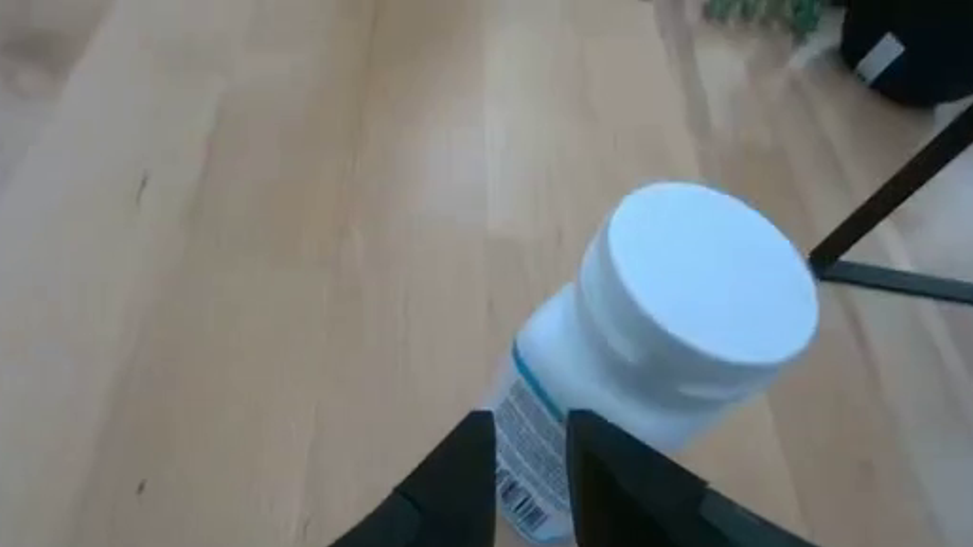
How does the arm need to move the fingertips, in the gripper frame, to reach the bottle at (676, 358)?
Right: 0.019m; up: 0.019m; back: 0.009m.
